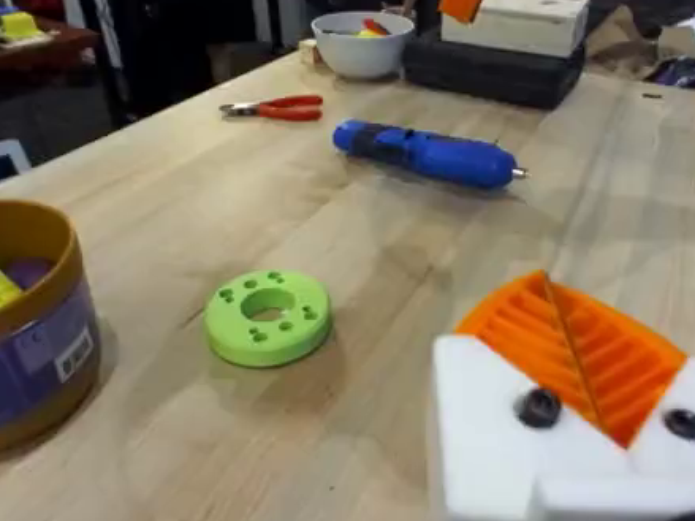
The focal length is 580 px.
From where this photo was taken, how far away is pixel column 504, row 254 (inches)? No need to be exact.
It's about 19 in away.
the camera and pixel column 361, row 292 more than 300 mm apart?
Yes.
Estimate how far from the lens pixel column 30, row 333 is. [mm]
320 mm.
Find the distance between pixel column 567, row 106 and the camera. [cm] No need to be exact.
It's roughly 78 cm from the lens.
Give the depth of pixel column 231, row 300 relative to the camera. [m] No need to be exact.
Approximately 0.43 m.
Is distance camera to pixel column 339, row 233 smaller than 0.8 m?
Yes.
